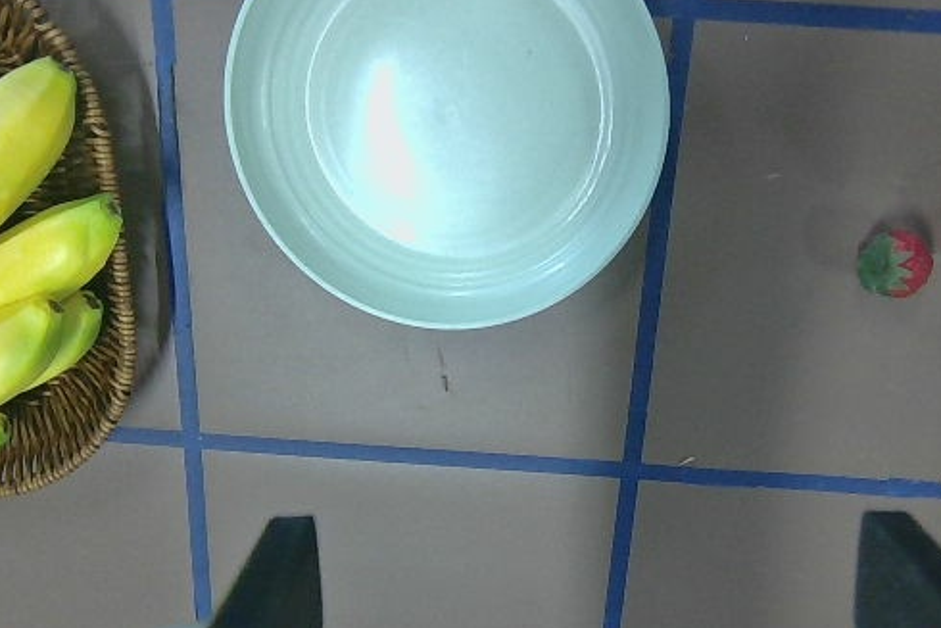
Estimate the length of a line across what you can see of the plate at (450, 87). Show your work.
True size ≈ 19.5 cm
Opposite edges: (225, 101), (667, 101)
Size in pixels = 667 - 225 = 442 px
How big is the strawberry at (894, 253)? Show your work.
True size ≈ 3.1 cm
Opposite edges: (894, 229), (894, 296)
Size in pixels = 296 - 229 = 67 px
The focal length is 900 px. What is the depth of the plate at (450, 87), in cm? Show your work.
Depth = focal length × true size / size in pixels = 900 × 19.5 / 442 = 39.7 cm
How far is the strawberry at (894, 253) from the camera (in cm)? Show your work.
Depth = focal length × true size / size in pixels = 900 × 3.1 / 67 = 41.6 cm
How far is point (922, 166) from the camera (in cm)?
42.0
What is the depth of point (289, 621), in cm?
12.5
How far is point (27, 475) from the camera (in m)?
0.459
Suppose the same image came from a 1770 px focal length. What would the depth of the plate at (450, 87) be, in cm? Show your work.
Depth = focal length × true size / size in pixels = 1770 × 19.5 / 442 = 78.1 cm
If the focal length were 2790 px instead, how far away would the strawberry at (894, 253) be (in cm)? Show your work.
Depth = focal length × true size / size in pixels = 2790 × 3.1 / 67 = 129.1 cm
